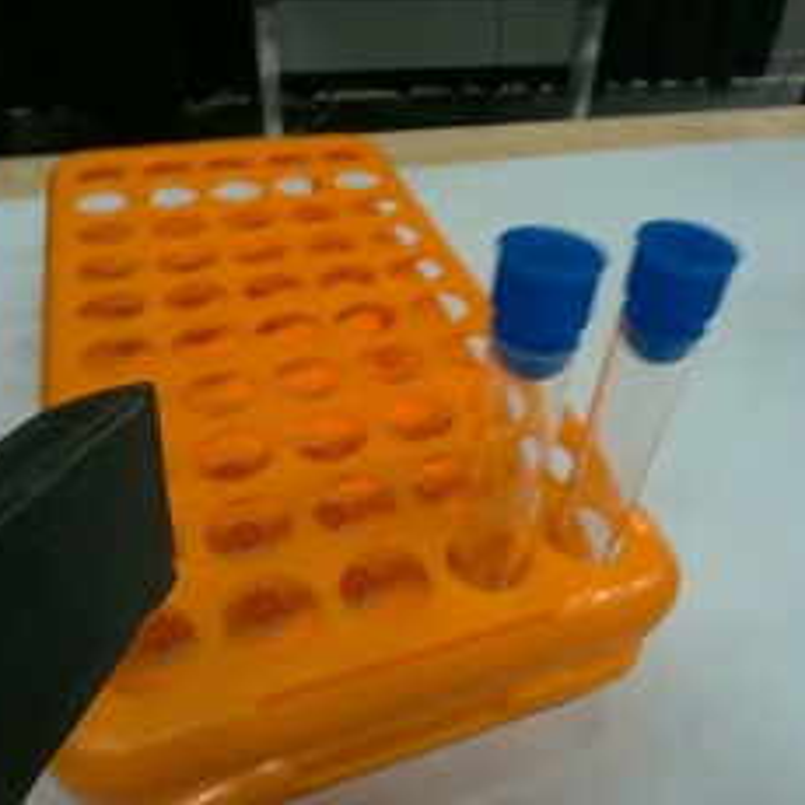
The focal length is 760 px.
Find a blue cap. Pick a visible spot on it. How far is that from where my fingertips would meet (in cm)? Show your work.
Where the fingertips would meet: at (530, 437), depth: about 11.4 cm
Blue cap: at (684, 260), depth: about 11.6 cm
Forward = object depth - fingertip depth = 11.6 - 11.4 = 0.2 cm
Right of the fingertips: about 2.4 cm
Down from the fingertips: about -2.7 cm
Total distance = sqrt(forward^2 + right^2 + down^2) = sqrt(0.2^2 + 2.4^2 + (-2.7)^2) = 3.6 cm
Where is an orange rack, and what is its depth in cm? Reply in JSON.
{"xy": [260, 285], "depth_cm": 23.3}
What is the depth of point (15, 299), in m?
0.295
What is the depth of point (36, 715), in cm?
6.5
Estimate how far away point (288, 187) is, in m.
0.289
